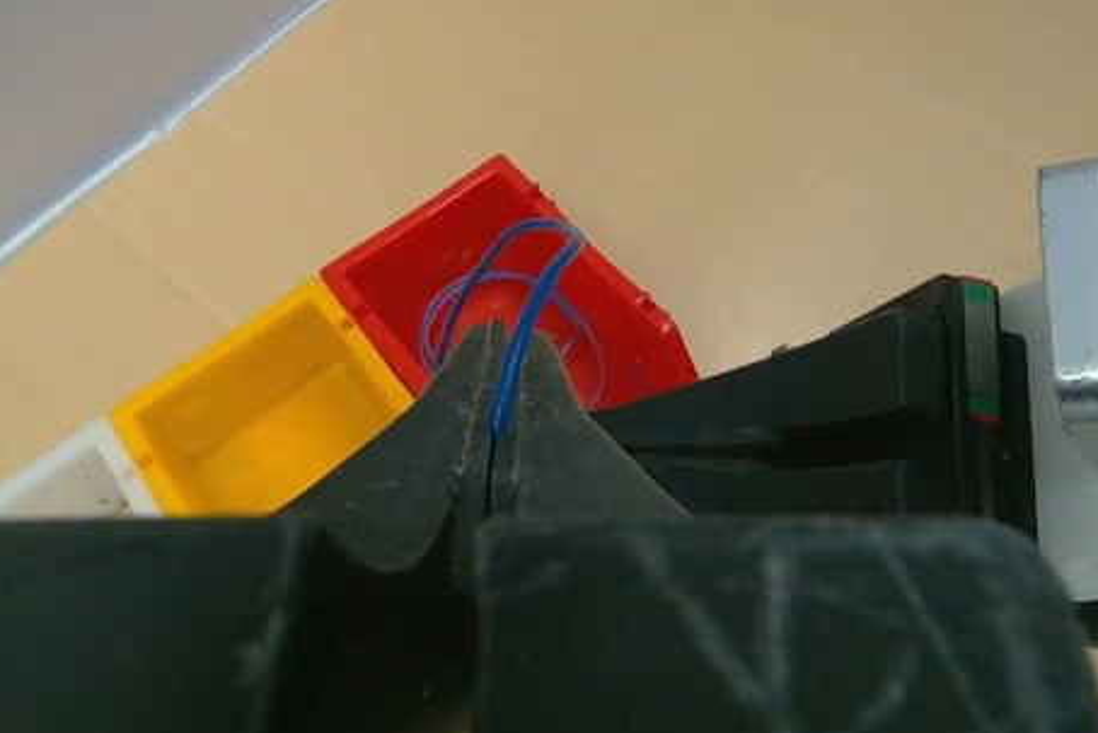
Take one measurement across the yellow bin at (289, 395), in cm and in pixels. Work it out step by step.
Physical size ≈ 11.9 cm
Edges: (151, 487), (370, 345)
Size in the image = sqrt((370 - 151)^2 + (487 - 345)^2) = 261 px
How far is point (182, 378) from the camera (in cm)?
46.1
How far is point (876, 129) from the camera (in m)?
0.622
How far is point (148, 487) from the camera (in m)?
0.433
